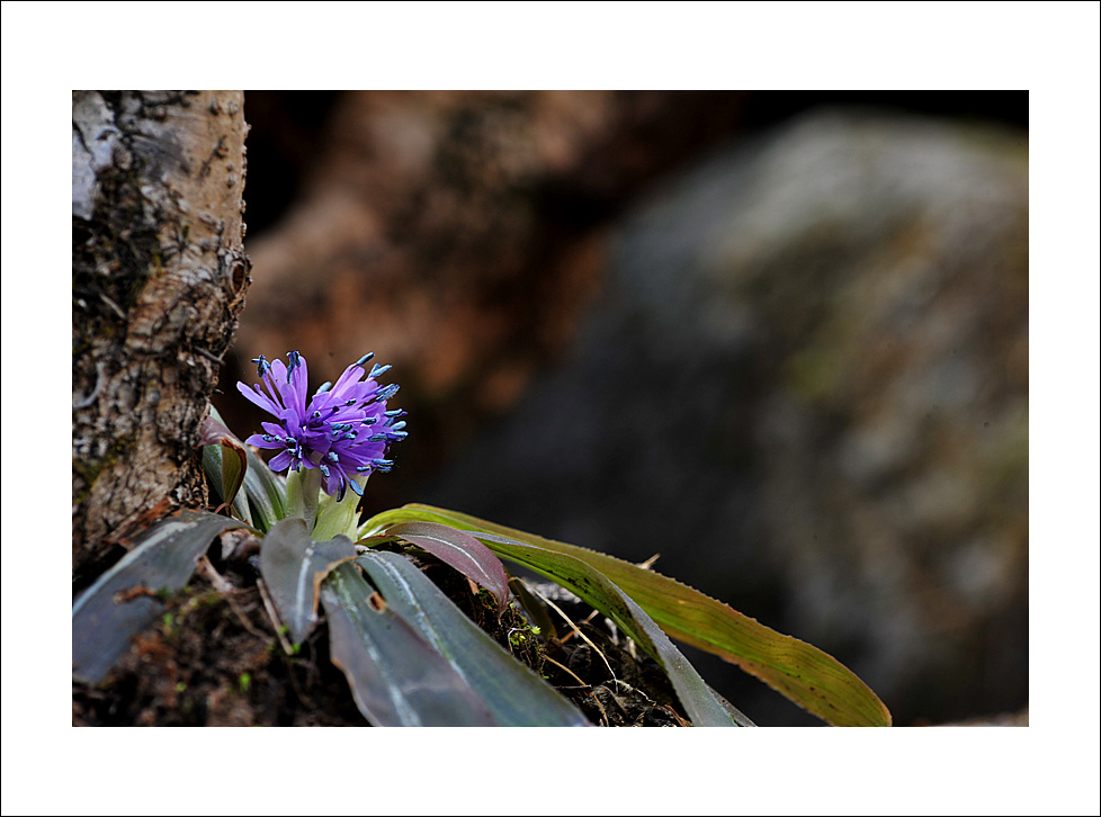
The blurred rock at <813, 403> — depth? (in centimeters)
41.9 centimeters
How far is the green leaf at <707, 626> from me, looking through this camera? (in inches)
7.2 inches
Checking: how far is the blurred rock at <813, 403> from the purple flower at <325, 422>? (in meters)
0.317 meters
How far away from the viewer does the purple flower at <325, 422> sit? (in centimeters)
15.8 centimeters
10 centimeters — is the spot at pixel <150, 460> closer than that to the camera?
nope
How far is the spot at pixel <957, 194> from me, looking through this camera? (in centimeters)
39.7 centimeters
